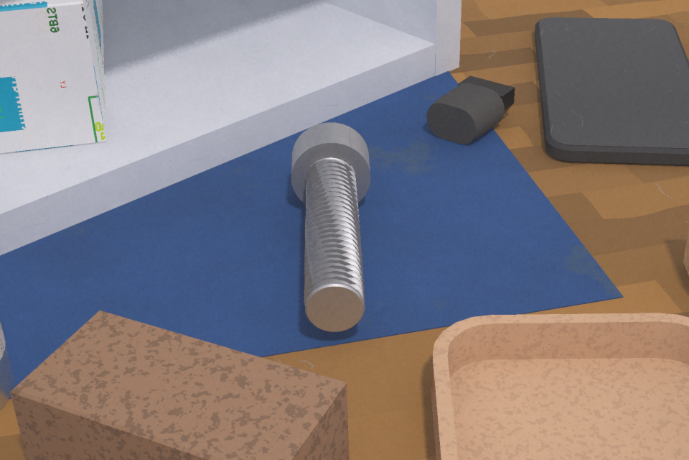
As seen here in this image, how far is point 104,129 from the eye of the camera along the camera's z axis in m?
0.440

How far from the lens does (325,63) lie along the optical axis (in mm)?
504

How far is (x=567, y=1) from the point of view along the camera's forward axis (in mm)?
612

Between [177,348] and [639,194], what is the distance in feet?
0.705

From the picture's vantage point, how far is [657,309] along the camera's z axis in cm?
36.2

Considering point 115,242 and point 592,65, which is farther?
point 592,65

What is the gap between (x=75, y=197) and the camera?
0.414 m

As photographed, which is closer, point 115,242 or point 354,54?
point 115,242

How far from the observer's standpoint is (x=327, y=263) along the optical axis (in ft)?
1.137

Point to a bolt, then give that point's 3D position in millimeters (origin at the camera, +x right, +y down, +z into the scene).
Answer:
(331, 222), at (-4, -3, 369)

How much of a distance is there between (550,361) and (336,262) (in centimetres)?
7.6

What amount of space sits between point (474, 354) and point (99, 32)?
10.47 inches

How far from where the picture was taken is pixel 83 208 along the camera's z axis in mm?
418

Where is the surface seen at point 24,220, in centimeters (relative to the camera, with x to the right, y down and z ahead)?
(-12.2, -0.4, 40.2)

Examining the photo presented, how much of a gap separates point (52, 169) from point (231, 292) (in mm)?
100

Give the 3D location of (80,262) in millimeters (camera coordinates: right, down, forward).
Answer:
(-99, 12, 396)

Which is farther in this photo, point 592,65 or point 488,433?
point 592,65

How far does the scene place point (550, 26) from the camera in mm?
559
